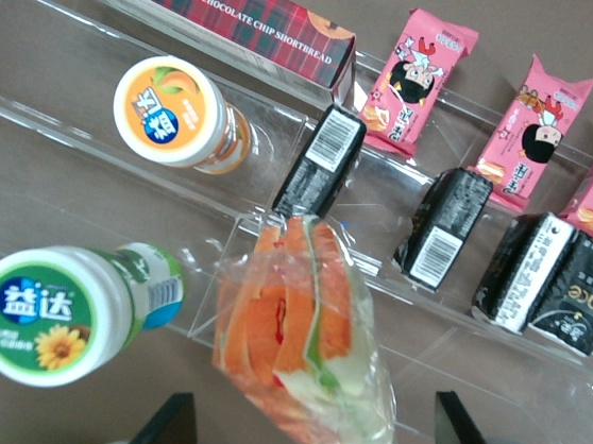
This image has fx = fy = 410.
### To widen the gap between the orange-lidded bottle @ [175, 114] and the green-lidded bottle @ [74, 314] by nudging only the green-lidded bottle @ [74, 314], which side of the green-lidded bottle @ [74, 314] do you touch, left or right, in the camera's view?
right

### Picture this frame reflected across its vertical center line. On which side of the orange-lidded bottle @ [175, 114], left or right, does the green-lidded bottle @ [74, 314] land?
right

